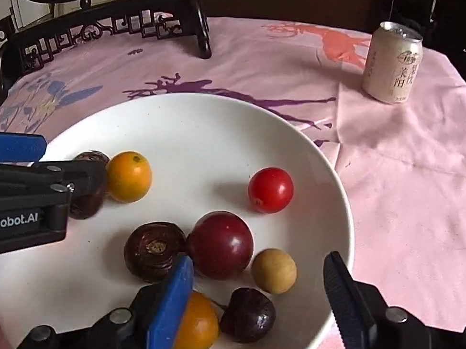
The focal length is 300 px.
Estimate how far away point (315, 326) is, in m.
0.13
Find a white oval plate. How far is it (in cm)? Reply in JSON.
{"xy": [204, 145], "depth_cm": 24.8}
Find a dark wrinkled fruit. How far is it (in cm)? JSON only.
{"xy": [249, 315], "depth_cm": 13.6}
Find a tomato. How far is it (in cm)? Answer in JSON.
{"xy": [270, 188], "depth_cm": 19.2}
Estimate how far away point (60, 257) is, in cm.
17.3
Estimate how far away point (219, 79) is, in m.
0.34
